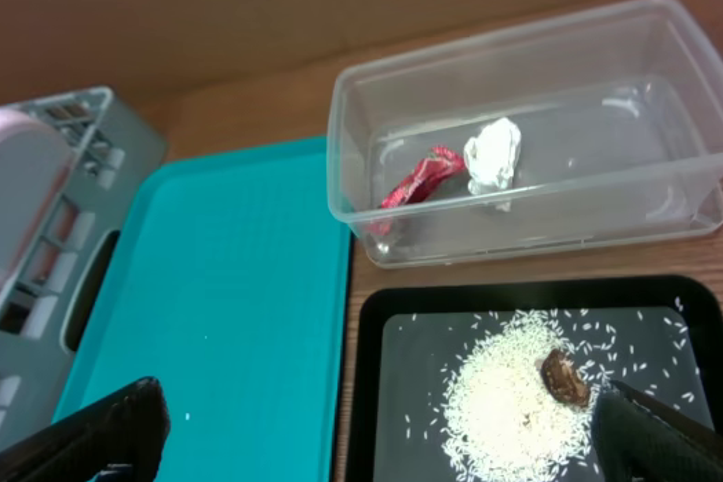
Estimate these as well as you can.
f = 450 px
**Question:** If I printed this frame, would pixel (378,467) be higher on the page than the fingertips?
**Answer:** no

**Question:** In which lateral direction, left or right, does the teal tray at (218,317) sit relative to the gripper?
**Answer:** left

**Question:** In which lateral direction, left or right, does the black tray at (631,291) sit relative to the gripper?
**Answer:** right

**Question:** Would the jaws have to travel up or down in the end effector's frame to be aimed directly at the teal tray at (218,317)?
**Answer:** down

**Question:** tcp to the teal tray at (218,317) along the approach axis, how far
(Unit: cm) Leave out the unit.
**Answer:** 32.1

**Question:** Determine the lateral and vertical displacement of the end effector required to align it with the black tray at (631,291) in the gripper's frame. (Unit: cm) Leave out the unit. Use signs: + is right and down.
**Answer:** [20.2, 11.4]

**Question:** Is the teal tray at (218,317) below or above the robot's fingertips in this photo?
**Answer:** above

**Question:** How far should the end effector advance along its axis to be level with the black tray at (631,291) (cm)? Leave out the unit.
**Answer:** 23.6

